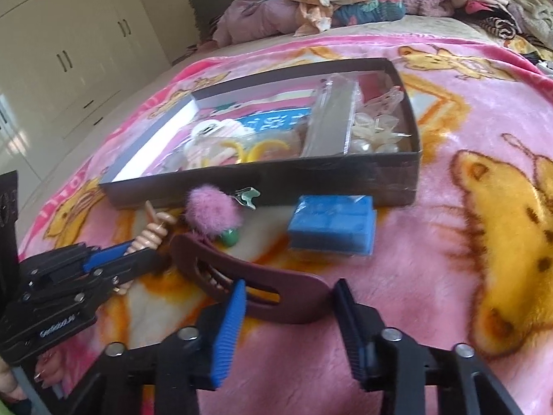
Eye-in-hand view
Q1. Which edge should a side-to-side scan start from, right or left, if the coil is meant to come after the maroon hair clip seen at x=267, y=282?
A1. Right

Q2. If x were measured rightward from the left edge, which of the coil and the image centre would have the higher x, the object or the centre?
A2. The centre

